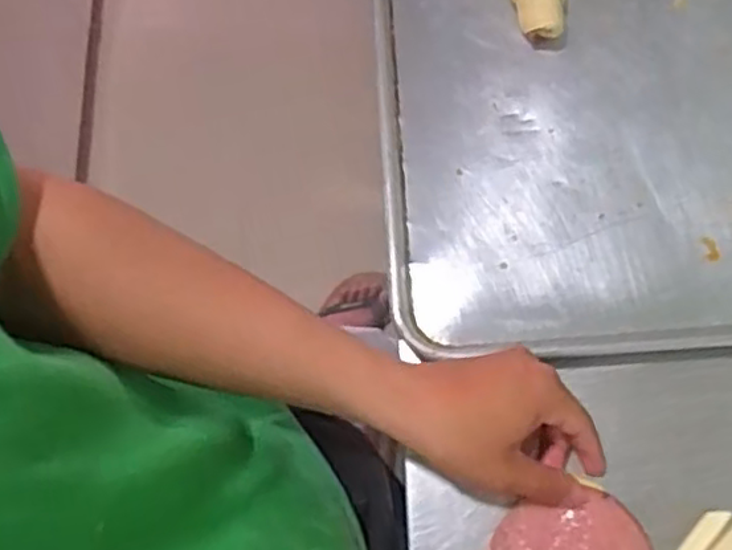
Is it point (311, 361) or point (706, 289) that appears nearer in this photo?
point (311, 361)

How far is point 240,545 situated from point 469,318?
0.749 ft

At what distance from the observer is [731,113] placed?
54.9cm

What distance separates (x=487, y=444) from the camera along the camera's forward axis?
42.4cm

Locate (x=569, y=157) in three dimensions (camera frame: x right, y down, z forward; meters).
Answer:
(0.148, -0.086, 0.550)

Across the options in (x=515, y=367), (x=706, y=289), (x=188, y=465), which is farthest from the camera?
(x=706, y=289)

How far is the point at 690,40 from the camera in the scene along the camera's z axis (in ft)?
1.855

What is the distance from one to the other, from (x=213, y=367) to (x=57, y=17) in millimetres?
1287

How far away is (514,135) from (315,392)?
251mm

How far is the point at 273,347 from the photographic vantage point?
1.391ft

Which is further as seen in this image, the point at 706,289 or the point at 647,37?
the point at 647,37

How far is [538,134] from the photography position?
0.559 m

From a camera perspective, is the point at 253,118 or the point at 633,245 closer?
the point at 633,245

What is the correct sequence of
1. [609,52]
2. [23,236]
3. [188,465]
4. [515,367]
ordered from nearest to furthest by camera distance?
1. [188,465]
2. [23,236]
3. [515,367]
4. [609,52]

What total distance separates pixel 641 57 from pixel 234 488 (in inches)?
16.48

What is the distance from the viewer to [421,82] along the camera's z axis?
22.89 inches

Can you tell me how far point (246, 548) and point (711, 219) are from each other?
378 millimetres

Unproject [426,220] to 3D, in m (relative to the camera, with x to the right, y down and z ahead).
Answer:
(0.044, -0.039, 0.549)

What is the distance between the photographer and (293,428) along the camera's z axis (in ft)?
1.700

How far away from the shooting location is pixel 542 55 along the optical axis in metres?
0.572

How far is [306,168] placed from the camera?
7.739 ft

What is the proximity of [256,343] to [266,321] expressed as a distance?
0.043ft

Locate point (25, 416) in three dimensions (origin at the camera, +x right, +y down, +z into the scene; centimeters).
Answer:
(-10.4, 4.4, 25.6)
